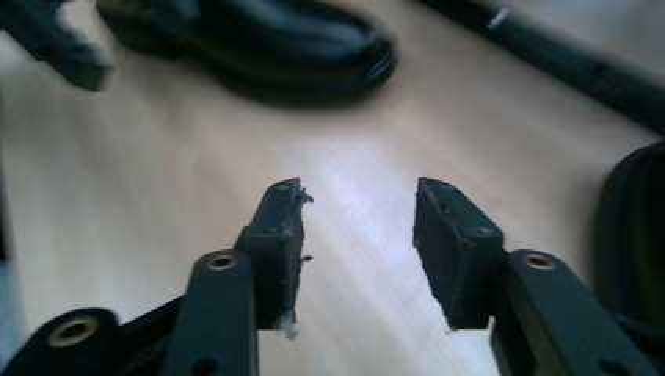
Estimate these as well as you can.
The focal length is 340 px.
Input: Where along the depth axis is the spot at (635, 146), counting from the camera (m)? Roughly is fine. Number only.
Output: 0.20
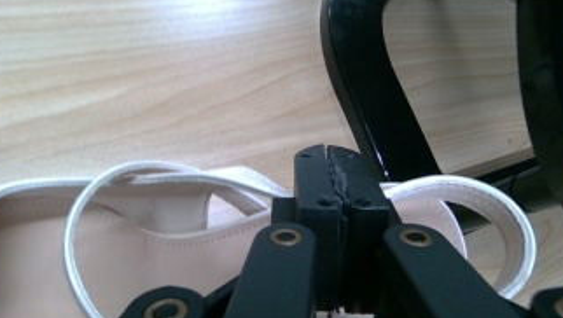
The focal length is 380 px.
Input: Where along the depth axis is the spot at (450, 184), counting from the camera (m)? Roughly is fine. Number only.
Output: 0.11
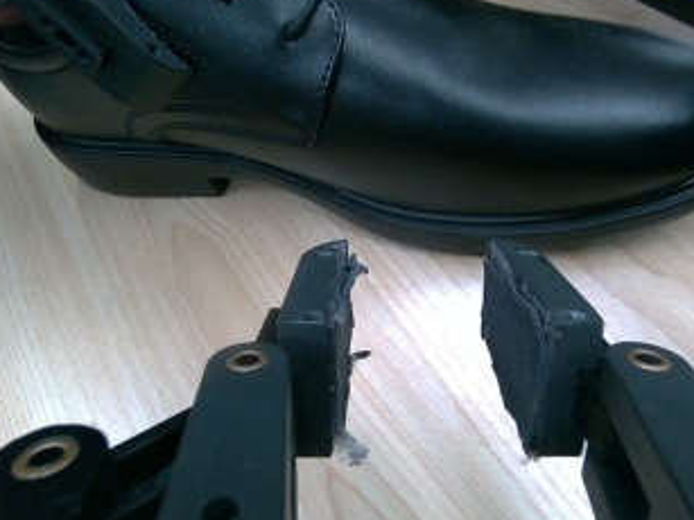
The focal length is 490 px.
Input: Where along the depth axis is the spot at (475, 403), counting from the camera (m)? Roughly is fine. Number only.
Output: 0.16
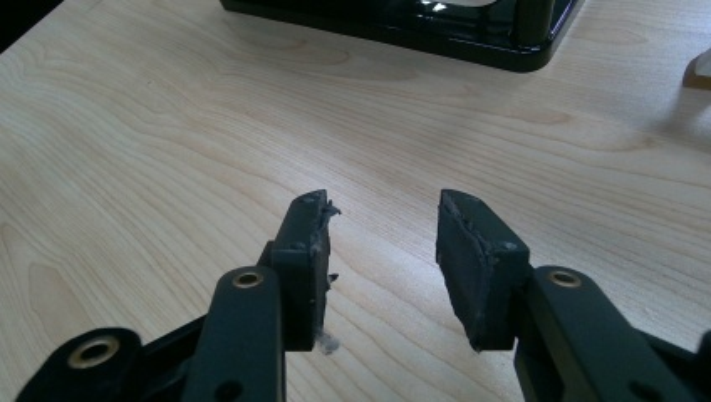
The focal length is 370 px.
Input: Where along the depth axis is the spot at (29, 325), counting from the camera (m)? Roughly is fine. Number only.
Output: 0.21
